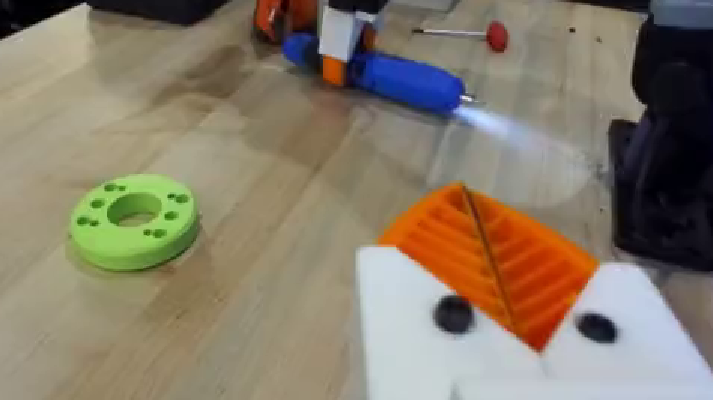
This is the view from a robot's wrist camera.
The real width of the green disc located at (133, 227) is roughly 87 millimetres.
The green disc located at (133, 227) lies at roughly 384 millimetres from the camera.
